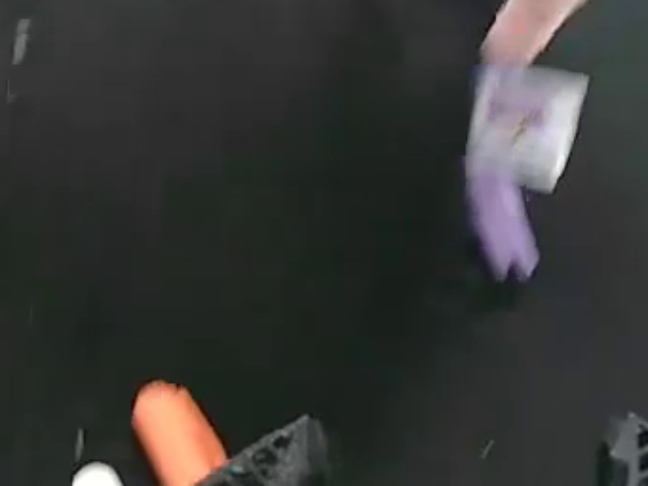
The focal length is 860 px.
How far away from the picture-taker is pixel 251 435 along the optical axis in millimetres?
233

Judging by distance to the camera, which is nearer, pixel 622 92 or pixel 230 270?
pixel 230 270

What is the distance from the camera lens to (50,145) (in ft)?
0.845

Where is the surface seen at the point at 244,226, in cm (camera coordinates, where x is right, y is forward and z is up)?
(-2.4, 26.3, 0.5)

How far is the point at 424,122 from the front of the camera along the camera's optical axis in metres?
0.305

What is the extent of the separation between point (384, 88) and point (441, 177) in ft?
0.127

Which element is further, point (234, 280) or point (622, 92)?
point (622, 92)

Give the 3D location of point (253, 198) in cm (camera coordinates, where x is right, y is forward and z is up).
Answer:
(-2.2, 26.9, 1.4)

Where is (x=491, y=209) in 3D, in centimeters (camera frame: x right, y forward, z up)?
(5.7, 29.0, 1.1)

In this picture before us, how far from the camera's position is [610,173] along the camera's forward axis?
0.320m

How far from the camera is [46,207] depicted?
248mm

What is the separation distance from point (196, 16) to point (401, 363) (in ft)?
0.443

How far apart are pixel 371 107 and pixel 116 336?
4.76 inches

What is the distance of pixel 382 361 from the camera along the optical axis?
0.837 ft

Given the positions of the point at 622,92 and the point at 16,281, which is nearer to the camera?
the point at 16,281

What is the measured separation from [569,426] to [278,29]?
0.166 m

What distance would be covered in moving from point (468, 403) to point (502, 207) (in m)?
0.071

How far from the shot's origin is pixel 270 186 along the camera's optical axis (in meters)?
0.273

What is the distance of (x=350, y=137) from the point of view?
292mm

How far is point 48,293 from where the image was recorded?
0.236 metres

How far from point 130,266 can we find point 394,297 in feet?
0.259
